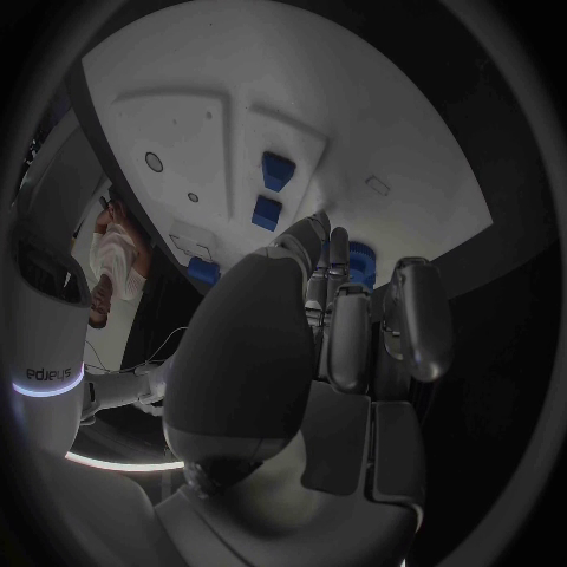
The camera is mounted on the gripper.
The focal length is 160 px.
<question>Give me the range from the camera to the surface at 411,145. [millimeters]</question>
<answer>That's 69 mm.</answer>
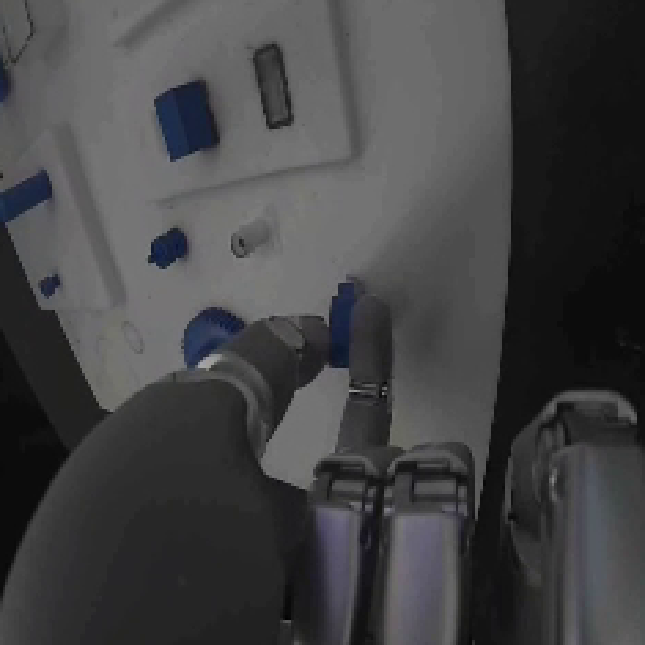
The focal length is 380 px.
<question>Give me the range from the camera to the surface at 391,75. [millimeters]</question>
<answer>That's 118 mm.</answer>
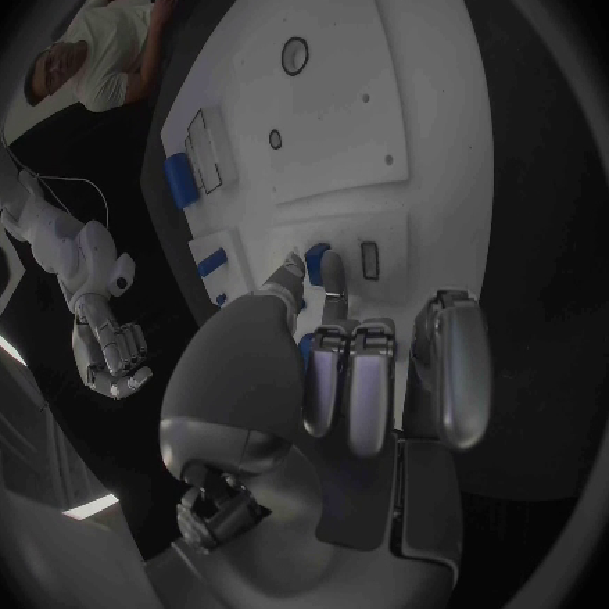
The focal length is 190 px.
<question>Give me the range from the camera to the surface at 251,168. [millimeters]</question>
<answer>That's 154 mm.</answer>
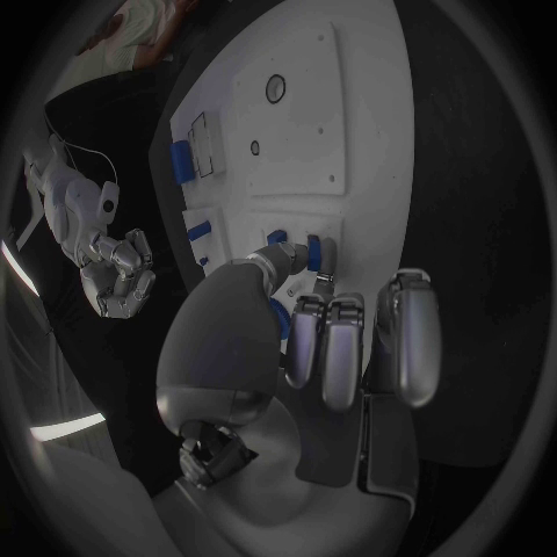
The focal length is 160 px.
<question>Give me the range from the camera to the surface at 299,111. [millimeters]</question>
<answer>That's 97 mm.</answer>
